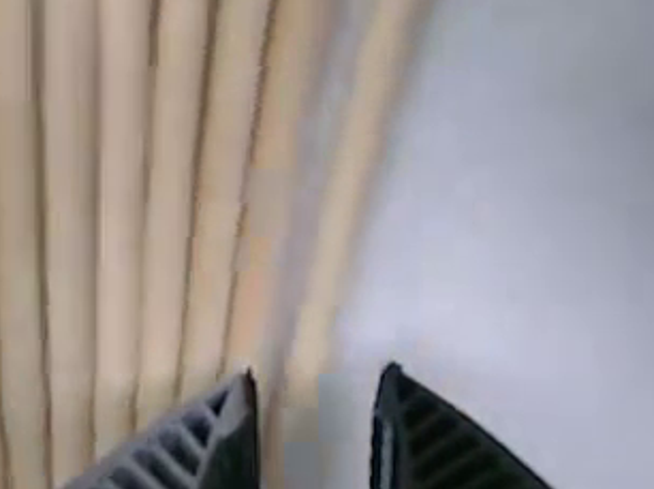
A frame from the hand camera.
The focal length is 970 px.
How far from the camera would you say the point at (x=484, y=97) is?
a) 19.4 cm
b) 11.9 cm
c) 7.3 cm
b)
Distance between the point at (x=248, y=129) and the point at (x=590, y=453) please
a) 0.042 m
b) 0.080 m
b)
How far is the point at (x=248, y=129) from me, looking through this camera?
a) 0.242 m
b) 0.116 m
b)
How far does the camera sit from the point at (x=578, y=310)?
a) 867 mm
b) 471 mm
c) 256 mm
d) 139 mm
d)
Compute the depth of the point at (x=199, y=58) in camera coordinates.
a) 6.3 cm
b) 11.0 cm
b)
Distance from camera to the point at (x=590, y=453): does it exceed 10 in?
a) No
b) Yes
a)
